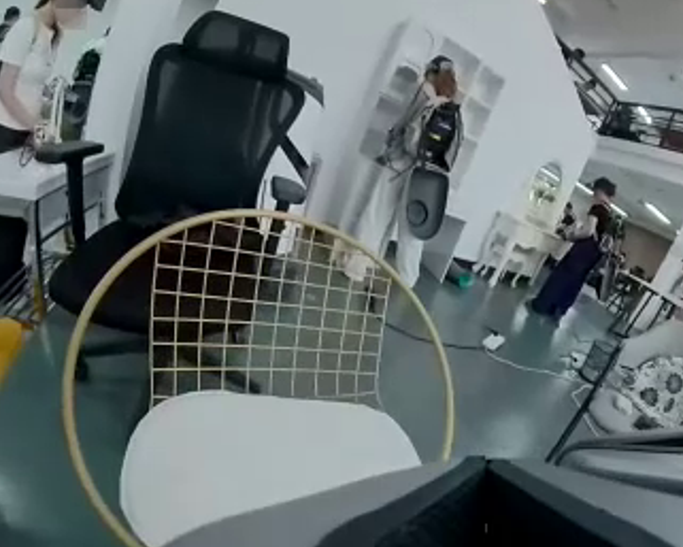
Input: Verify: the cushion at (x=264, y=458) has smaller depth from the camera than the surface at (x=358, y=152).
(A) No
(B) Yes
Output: B
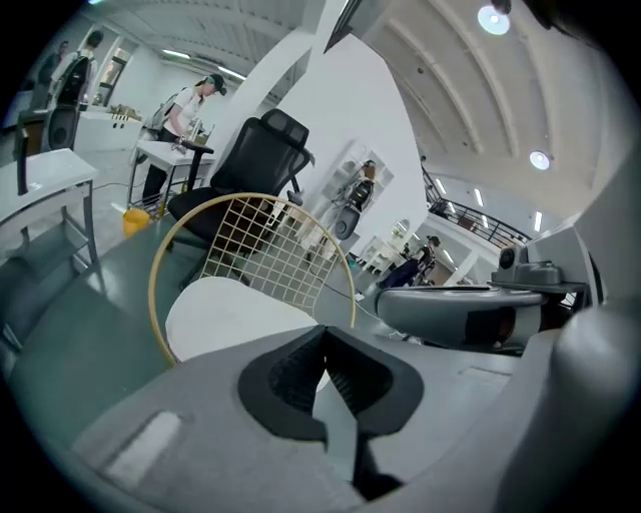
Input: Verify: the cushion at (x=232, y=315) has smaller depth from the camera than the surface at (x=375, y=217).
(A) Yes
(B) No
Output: A
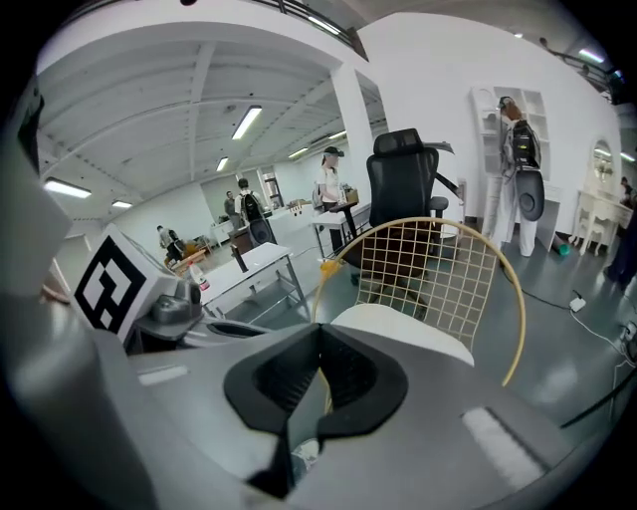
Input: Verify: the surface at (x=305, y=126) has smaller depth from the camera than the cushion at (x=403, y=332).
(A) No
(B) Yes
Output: A
